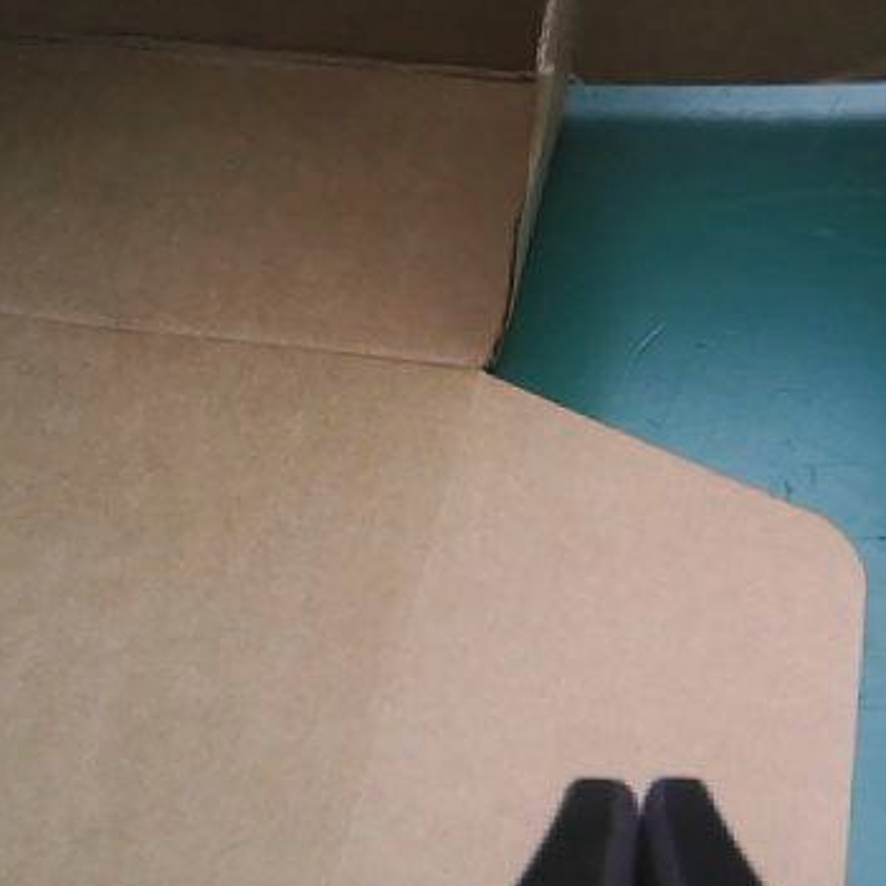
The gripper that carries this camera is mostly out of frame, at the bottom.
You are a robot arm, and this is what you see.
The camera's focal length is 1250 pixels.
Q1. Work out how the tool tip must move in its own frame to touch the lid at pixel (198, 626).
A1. left by 9.3 centimetres, down by 4.0 centimetres, forward by 14.2 centimetres

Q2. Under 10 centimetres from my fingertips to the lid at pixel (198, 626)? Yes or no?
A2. no

